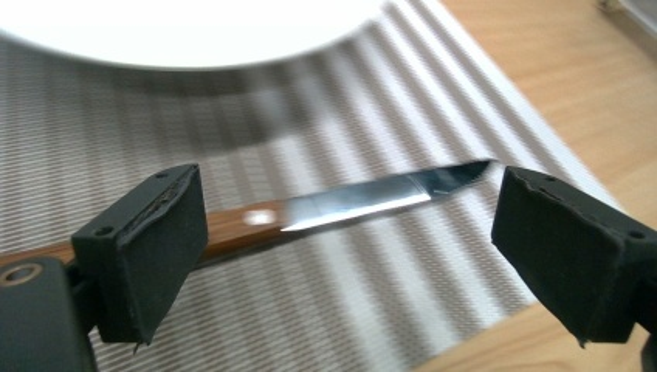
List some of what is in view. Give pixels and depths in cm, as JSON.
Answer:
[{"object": "knife", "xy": [341, 203], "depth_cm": 13.8}]

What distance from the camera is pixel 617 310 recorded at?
0.064 m

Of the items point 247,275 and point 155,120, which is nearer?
point 247,275

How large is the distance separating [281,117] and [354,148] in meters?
0.037

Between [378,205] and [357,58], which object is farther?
[357,58]

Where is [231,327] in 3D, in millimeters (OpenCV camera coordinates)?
(-31, 46, 108)

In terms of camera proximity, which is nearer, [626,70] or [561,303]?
[561,303]

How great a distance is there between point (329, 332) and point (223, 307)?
36 mm

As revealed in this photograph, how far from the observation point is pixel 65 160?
12.7 centimetres

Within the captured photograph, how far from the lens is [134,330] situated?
0.065 m

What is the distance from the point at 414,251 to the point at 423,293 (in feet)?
0.053

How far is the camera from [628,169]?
7.15 inches

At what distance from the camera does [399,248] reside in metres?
0.133

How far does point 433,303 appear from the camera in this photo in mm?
124

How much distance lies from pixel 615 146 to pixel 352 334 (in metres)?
0.188

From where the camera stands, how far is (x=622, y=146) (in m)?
0.191

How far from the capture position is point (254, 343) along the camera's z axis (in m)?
0.107

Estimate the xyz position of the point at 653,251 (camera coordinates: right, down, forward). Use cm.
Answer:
(5.9, 1.2, 6.0)
